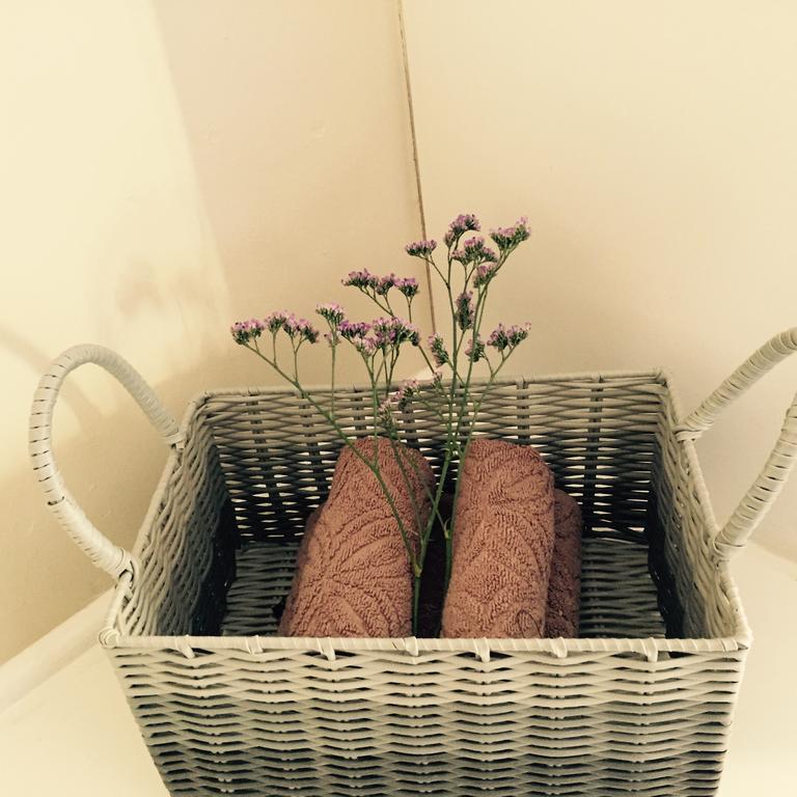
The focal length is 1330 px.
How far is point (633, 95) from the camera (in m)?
0.878
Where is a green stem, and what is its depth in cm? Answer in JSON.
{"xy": [352, 448], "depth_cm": 87.6}
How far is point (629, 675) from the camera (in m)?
0.729
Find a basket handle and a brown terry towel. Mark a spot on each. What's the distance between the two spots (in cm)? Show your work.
Basket handle: pixel (47, 461), depth ≈ 74.4 cm
Brown terry towel: pixel (360, 549), depth ≈ 84.7 cm
Gap across the image ≈ 18.2 cm
Depth gap = 84.7 − 74.4 = 10.3 cm
Straight-line distance = √(gap across the image² + depth gap²) = √(18.2² + 10.3²) = 20.9 cm
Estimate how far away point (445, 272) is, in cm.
111.4
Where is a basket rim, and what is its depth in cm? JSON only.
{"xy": [415, 642], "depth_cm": 72.9}
